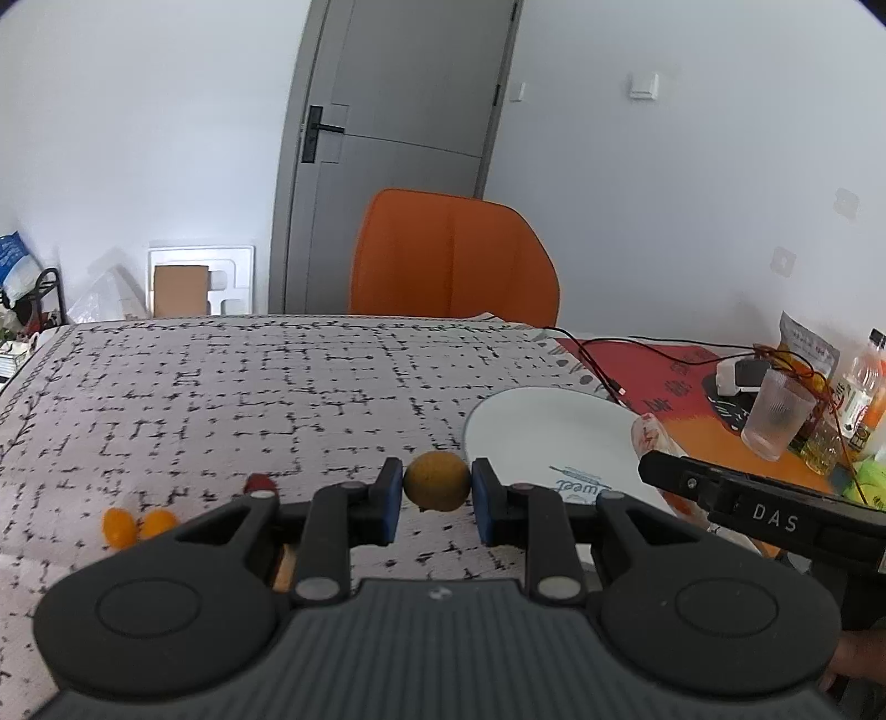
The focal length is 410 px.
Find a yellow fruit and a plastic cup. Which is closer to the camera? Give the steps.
Yellow fruit: pixel (438, 476), depth ≈ 13.1 cm
Plastic cup: pixel (782, 403), depth ≈ 38.5 cm
Comparison: 13.1 < 38.5
Closer: yellow fruit
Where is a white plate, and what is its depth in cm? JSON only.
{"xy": [567, 441], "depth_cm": 34.8}
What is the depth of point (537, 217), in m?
1.39
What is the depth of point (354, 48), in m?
1.22
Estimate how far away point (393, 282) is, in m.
0.73
